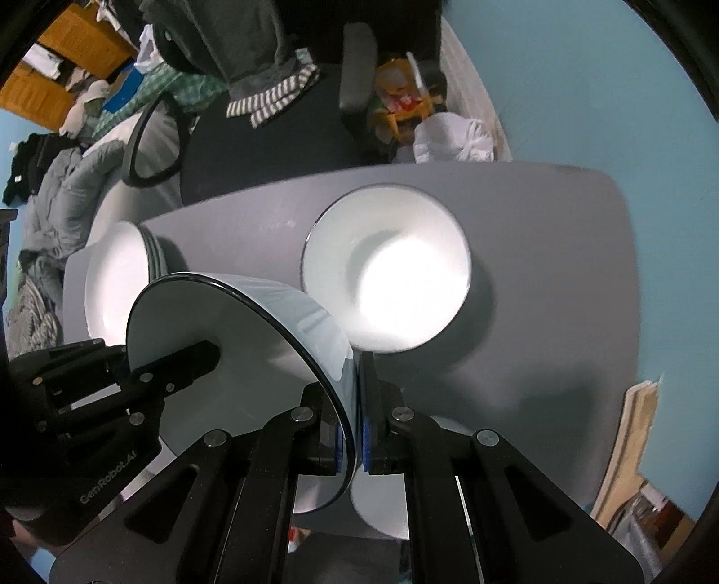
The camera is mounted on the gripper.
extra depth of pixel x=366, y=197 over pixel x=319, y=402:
0.094 metres
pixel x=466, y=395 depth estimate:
0.204 metres
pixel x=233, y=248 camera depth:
0.251 metres
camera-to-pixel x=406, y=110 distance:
0.609 metres
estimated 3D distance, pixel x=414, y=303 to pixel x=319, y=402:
0.125 metres
